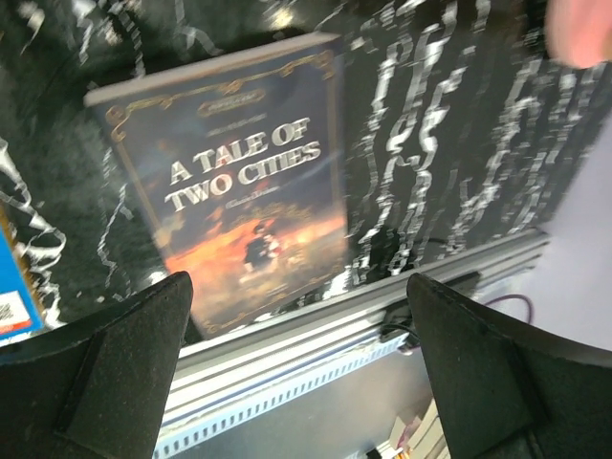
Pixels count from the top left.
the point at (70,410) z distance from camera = 7.1 centimetres
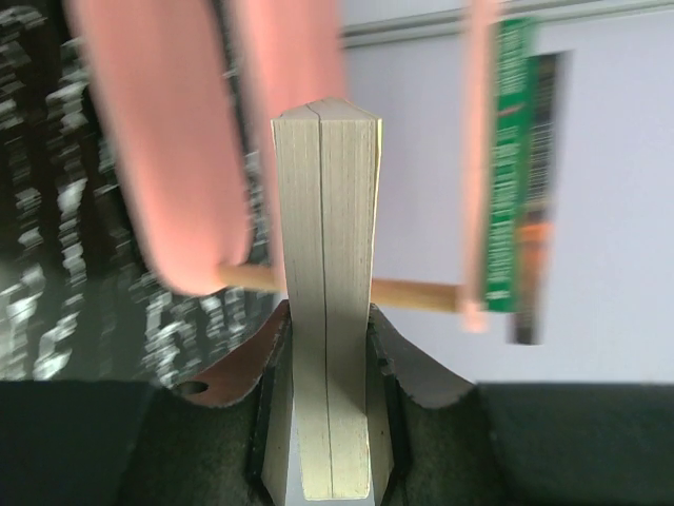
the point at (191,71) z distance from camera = 47.5 centimetres
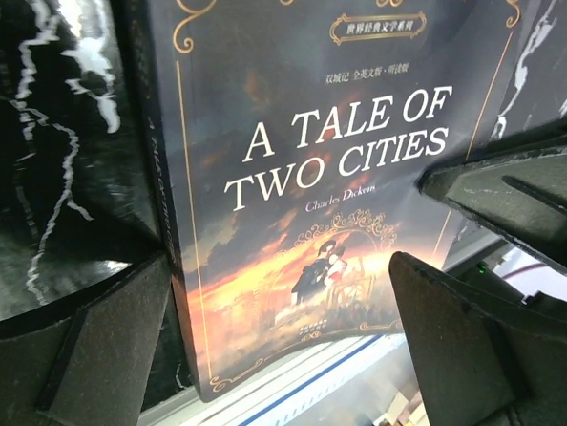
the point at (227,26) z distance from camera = 9.0 centimetres
